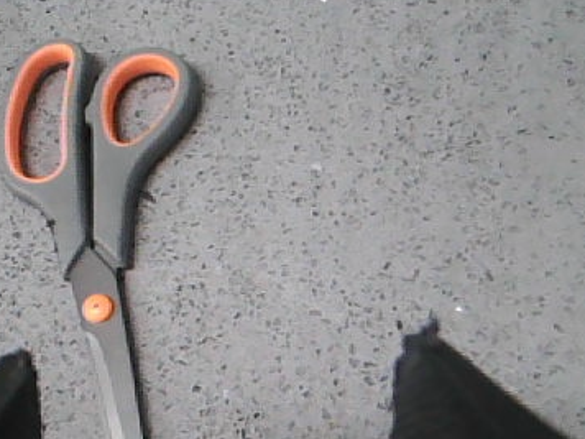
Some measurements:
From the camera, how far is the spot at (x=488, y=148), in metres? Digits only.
0.291
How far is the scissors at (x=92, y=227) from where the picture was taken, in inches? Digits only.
11.1
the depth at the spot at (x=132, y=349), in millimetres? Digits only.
263
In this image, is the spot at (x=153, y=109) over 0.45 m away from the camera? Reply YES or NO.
NO
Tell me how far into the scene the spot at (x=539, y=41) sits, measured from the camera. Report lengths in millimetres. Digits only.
313
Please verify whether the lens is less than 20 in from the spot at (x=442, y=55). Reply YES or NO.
YES
